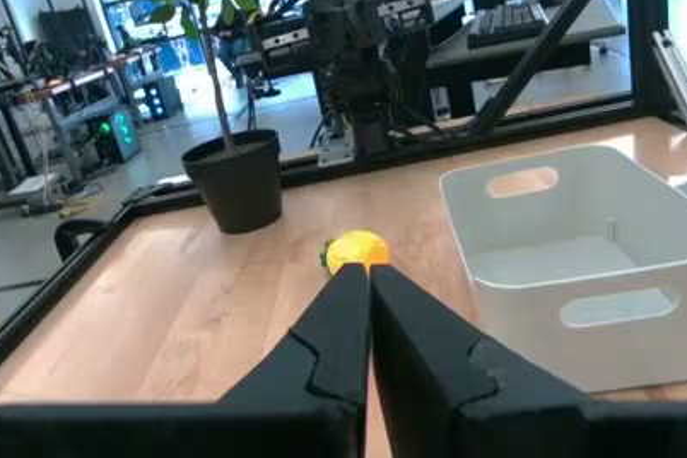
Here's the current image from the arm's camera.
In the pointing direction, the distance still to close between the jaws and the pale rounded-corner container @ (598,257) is 299 millimeters.
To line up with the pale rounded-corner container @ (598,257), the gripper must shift right.
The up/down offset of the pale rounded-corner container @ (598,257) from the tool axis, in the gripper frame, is 139 millimeters down.
